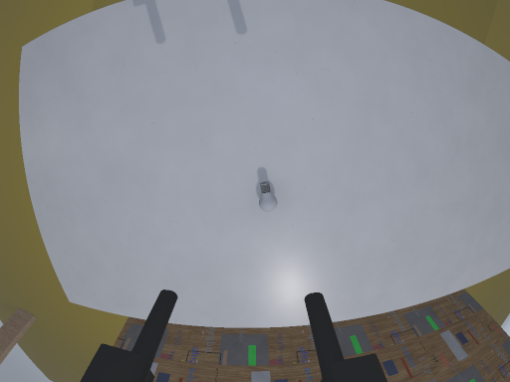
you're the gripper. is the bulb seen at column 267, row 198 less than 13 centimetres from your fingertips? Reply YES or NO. NO
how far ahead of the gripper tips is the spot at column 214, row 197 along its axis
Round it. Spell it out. eighteen centimetres
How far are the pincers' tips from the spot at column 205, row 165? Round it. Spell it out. nineteen centimetres
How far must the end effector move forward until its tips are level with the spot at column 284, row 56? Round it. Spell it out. eighteen centimetres
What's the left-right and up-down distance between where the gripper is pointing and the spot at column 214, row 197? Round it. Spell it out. left four centimetres, then up zero centimetres
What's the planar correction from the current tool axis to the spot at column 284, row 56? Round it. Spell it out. right four centimetres, then up eighteen centimetres
